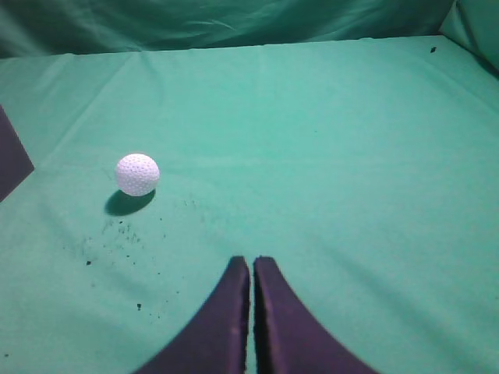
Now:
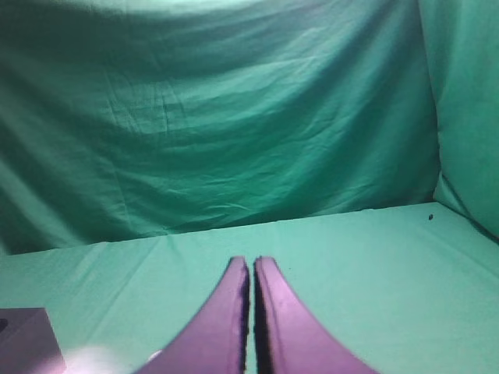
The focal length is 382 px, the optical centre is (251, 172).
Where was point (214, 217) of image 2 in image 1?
[194, 35]
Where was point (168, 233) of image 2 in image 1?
[142, 49]
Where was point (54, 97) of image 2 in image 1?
out of view
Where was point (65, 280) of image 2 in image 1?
[29, 89]
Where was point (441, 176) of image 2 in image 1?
[455, 4]
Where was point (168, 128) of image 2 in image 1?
out of view
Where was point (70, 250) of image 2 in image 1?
[32, 60]
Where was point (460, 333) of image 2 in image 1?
[444, 158]
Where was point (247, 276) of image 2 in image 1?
on the gripper
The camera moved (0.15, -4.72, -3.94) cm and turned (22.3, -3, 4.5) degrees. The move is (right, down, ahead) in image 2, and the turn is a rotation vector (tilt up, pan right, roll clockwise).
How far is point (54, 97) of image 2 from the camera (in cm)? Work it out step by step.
In image 1: out of view, so can't triangulate
Estimated depth ≈ 67.8 cm
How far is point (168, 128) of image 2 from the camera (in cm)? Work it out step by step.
In image 1: out of view, so can't triangulate
Estimated depth ≈ 67.7 cm
